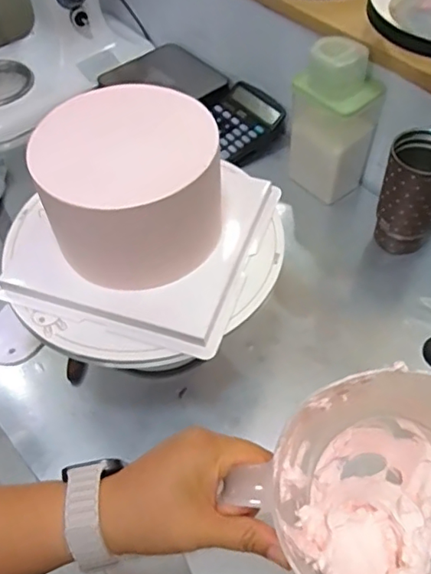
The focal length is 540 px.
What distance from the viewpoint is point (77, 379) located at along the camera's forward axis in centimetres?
65.2

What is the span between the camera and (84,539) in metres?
0.307

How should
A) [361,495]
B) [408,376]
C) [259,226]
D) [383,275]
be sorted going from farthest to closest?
1. [383,275]
2. [259,226]
3. [361,495]
4. [408,376]

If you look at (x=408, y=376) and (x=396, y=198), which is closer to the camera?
(x=408, y=376)

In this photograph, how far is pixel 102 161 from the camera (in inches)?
18.39

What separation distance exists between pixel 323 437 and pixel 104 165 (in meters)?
0.281

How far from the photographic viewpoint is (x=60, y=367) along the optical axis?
65.9 centimetres

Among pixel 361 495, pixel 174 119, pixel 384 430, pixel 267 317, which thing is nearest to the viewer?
pixel 361 495

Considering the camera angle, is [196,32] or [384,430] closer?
[384,430]

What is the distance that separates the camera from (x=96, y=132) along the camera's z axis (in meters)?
0.492

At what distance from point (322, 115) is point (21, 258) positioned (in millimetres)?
420

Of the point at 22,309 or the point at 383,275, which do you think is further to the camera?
the point at 383,275

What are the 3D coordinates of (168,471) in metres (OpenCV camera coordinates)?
(-0.027, 0.106, 0.307)

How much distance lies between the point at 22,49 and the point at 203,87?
0.347 metres

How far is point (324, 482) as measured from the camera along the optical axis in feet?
1.277

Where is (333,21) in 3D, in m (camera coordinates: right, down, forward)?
(0.156, -0.348, 0.743)

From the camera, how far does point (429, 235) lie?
0.758 metres

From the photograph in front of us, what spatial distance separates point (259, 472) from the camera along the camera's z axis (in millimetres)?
307

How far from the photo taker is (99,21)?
96.9 cm

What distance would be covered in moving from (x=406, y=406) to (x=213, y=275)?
0.236m

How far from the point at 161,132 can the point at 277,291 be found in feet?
0.934

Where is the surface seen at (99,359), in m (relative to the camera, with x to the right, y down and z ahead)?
(-0.108, 0.068, 0.503)

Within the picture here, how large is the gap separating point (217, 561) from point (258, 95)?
2.328 feet
